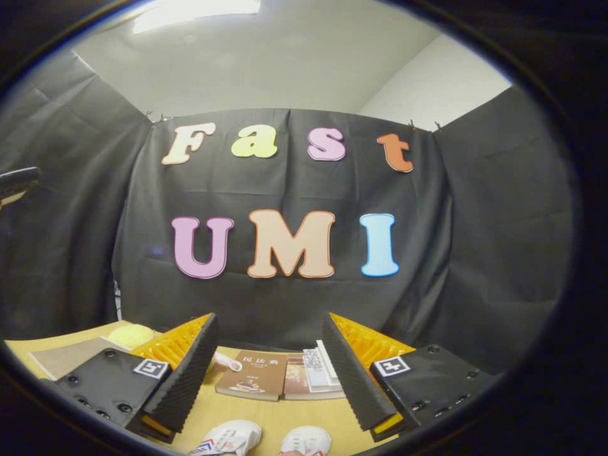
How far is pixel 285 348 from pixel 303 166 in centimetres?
98.1

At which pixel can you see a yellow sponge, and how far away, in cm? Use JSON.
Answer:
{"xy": [131, 336], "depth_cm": 39.6}

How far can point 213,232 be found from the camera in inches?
34.53

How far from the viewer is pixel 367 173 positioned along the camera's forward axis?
98.3cm

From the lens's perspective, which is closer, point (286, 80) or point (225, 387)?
point (225, 387)

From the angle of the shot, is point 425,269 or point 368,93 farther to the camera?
point 368,93

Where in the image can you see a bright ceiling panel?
[194,12]

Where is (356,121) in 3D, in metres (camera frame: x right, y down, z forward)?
(0.343, -0.739, 1.082)

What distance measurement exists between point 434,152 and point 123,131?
74.51 inches

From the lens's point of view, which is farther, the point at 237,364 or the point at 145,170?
the point at 145,170

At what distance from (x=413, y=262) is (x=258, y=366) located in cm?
78.9

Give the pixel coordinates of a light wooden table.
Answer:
(271,417)

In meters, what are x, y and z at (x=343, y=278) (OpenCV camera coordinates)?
(0.174, 0.247, 0.856)

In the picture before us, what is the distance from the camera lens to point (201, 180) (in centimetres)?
93.9

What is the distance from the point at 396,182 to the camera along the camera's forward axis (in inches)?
38.47

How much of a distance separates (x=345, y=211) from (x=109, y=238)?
1.214 meters

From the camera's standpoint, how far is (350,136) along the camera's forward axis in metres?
1.047

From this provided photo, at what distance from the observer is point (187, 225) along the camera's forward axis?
87.3 cm

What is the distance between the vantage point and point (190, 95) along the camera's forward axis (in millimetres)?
1277

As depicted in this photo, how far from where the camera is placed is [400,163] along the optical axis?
3.291 feet
